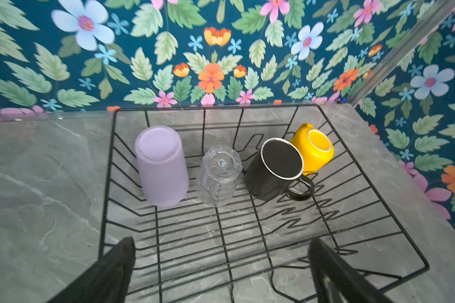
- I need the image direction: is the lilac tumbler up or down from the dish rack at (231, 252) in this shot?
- Up.
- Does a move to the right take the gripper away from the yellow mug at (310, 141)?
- No.
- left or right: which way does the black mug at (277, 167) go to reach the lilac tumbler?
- Left.
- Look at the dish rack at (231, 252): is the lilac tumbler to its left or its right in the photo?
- Left.
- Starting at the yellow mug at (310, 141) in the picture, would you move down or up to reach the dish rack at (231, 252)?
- Down.
